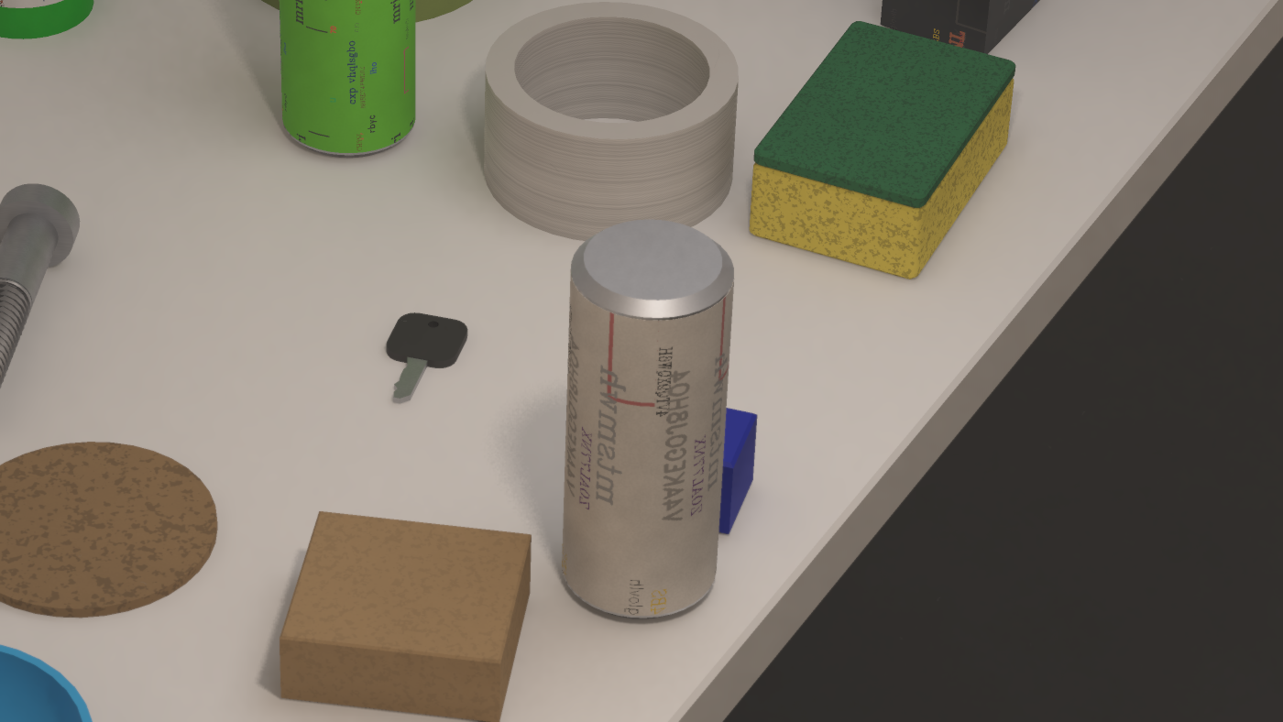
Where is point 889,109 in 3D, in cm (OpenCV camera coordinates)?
(9.6, -9.7, 148.9)

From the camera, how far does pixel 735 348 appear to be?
56.24 inches

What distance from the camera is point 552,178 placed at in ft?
4.82

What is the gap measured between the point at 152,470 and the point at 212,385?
2.28 inches

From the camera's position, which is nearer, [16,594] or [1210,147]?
[16,594]

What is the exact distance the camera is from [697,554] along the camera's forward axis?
129.2 centimetres

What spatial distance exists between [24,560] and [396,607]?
139 millimetres

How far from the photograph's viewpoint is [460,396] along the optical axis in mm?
1400

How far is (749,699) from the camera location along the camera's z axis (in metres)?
2.67

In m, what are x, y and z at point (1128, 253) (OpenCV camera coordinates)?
(0.394, -0.087, 3.111)

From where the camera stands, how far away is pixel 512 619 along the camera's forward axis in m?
1.27

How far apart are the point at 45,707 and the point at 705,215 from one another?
38.1cm

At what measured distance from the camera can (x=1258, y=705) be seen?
2679 mm

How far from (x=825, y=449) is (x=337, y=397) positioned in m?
0.18

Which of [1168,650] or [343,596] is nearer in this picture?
[343,596]

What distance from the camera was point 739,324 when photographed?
144.1cm

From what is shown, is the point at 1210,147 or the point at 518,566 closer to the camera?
the point at 518,566

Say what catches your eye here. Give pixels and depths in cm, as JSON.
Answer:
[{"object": "key", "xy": [423, 348], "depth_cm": 141.6}]
